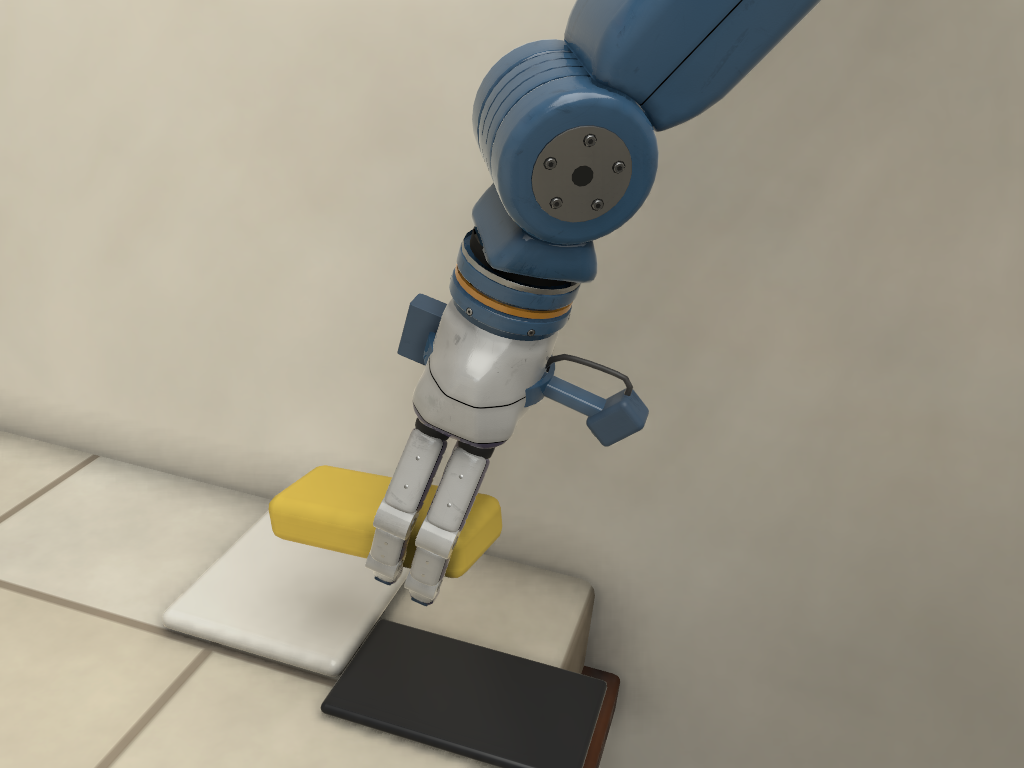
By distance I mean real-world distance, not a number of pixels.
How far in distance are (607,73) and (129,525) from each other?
1.767 ft

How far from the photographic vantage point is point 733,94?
0.56 meters

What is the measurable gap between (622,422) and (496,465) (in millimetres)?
255

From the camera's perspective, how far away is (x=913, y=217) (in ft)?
1.82

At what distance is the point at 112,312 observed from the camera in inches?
29.69

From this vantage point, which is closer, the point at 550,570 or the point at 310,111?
the point at 310,111

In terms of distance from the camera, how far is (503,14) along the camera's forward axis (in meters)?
0.58

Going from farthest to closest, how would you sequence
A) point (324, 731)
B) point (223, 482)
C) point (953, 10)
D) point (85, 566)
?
point (223, 482)
point (85, 566)
point (324, 731)
point (953, 10)

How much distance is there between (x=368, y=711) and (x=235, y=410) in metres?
0.29

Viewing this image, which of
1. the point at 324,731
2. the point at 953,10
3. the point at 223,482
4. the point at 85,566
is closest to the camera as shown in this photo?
the point at 953,10

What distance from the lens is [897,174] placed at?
55.0 centimetres

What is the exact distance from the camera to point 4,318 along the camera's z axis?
78.9 cm

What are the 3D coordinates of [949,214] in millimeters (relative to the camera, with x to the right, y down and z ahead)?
(252, -97, 550)

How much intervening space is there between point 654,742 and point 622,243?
40.7 cm

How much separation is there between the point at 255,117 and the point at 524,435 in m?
0.29

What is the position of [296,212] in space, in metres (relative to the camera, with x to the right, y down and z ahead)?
(-0.152, -0.121, 0.672)

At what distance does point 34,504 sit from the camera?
745 mm

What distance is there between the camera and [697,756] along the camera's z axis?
755mm

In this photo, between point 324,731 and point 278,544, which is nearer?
point 324,731

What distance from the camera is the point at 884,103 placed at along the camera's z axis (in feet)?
1.76

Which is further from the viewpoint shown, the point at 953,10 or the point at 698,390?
the point at 698,390

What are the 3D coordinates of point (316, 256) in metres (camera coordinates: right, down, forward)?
(-0.139, -0.091, 0.681)

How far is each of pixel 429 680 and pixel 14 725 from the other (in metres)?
0.24
